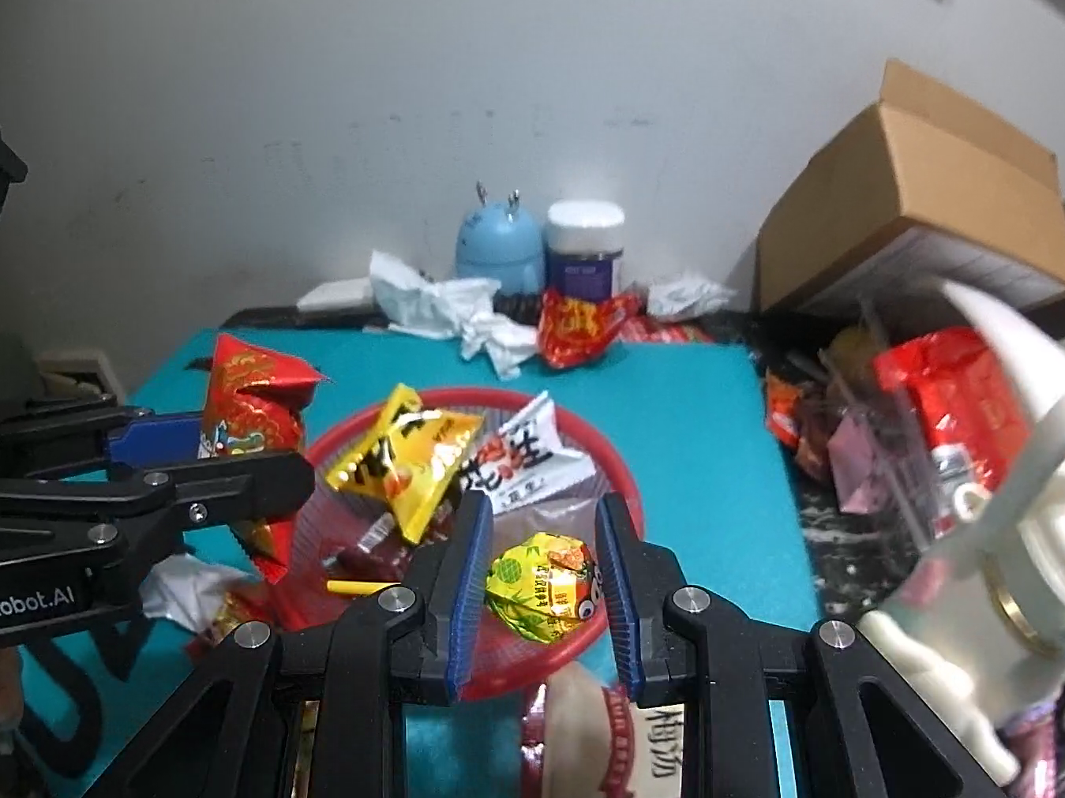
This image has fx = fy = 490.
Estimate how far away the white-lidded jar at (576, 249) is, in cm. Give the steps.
Real span: about 6.6 cm
Edges: (547, 247), (622, 253)
Span in the image = sqrt((622 - 547)^2 + (253 - 247)^2) = 75 px
Depth = focal length * real span / span in the image = 490 * 6.6 / 75 = 43.1 cm
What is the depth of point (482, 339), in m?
0.386
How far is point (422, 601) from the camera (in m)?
0.078
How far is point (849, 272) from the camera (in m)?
0.299
